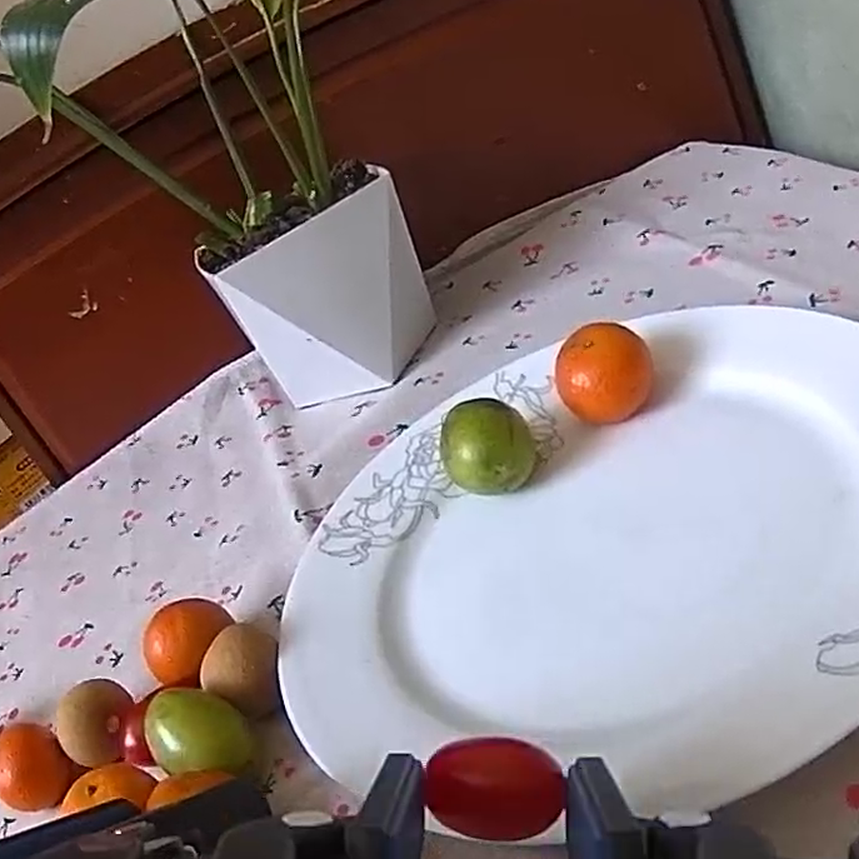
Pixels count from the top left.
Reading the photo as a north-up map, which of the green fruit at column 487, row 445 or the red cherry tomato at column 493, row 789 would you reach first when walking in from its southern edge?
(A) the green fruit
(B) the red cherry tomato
B
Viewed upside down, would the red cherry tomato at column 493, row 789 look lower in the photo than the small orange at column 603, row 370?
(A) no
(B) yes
A
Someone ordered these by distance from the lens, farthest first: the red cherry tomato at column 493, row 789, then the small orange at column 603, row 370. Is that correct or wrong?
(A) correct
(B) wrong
B
